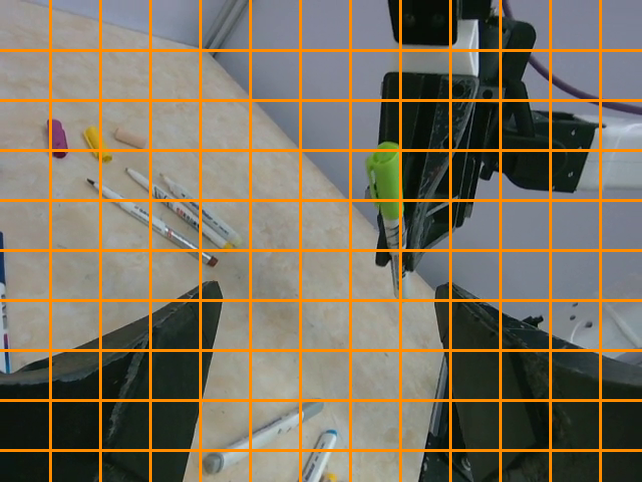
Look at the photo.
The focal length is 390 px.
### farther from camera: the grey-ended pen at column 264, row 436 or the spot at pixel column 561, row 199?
spot at pixel column 561, row 199

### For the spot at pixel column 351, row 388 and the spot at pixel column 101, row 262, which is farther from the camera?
spot at pixel column 351, row 388

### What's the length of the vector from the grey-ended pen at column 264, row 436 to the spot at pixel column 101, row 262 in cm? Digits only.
18.5

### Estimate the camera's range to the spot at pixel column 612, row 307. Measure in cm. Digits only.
40.5

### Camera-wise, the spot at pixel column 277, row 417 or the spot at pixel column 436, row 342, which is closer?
spot at pixel column 277, row 417

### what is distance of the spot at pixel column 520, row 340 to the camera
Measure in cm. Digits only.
8.8

